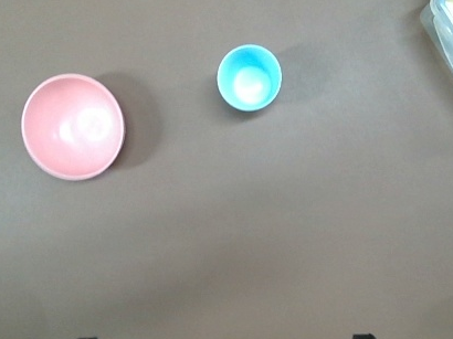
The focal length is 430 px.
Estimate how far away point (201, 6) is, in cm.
57.4
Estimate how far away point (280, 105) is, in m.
0.585
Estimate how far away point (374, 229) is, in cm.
59.8
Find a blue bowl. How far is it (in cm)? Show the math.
Pixel: (248, 72)
Opposite edges: (249, 44), (249, 110)
Size in the image = 110 - 44 = 66 px
Real size ~ 8.4 cm
Depth = focal length * real size / size in the image = 430 * 8.4 / 66 = 54.7 cm
